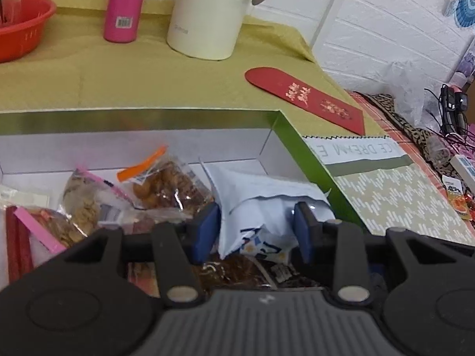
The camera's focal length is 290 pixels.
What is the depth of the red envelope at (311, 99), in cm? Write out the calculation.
Actual size ≈ 22.4 cm
Opposite edges: (250, 69), (364, 125)
Size in the image = √((364 − 250)² + (125 − 69)²) = 127 px
Depth = focal length × actual size ÷ size in the image = 290 × 22.4 ÷ 127 = 51.1 cm
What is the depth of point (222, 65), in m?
0.490
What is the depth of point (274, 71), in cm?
53.3
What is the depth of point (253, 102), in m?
0.426
